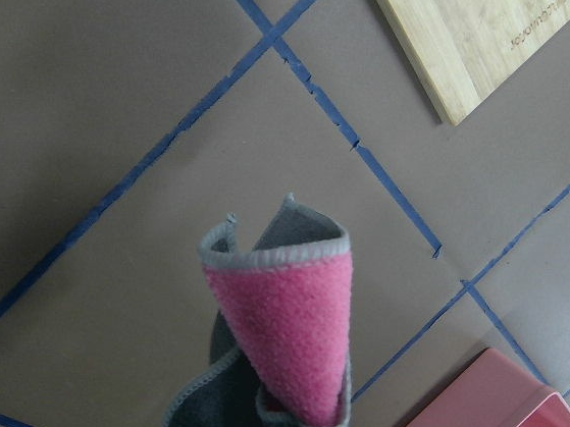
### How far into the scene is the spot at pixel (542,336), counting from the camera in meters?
0.697 m

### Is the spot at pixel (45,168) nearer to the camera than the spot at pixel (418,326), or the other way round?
The spot at pixel (45,168)

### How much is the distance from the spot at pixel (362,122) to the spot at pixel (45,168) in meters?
0.264 m

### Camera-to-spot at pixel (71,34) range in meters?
0.316 m

